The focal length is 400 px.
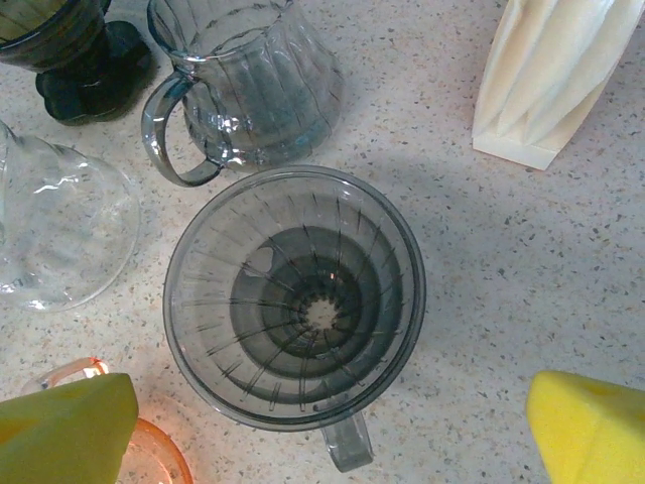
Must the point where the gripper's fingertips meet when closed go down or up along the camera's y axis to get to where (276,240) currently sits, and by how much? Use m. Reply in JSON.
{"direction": "up", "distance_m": 0.037}

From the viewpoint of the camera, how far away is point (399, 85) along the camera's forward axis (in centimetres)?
27.4

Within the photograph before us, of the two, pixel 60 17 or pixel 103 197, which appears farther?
pixel 103 197

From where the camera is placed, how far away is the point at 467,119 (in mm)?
257

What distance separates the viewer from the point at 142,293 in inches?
9.99

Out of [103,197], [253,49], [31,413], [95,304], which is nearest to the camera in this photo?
[31,413]

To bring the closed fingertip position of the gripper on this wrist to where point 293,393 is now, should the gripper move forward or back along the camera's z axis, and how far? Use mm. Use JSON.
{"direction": "forward", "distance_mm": 66}

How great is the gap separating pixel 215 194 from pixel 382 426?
0.586 ft

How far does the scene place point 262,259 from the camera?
198 millimetres

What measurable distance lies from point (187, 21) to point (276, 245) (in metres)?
0.141

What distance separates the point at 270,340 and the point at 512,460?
0.135 metres

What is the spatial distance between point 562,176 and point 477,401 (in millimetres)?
142

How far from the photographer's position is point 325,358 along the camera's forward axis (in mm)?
186

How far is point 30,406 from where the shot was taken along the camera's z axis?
7.3 cm

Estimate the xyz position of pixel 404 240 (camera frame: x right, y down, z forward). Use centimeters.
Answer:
(3.1, -0.2, 15.4)

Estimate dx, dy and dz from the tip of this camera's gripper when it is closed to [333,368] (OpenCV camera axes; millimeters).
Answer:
(3, 19, 80)

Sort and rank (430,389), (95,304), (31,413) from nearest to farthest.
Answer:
(31,413) → (430,389) → (95,304)

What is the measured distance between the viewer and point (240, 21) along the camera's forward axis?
0.248m

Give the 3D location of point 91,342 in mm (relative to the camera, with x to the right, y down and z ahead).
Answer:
(-148, 61, 249)

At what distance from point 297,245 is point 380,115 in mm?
123

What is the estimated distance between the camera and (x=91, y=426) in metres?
0.078

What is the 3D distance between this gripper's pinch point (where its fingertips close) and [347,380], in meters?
0.065

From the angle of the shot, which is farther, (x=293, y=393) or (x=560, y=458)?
(x=293, y=393)

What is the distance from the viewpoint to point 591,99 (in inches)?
7.96

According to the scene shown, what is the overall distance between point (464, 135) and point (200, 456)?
0.250 meters

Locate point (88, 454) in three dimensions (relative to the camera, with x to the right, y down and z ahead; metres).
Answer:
(-0.046, 0.041, 0.077)

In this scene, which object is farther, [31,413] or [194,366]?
[194,366]
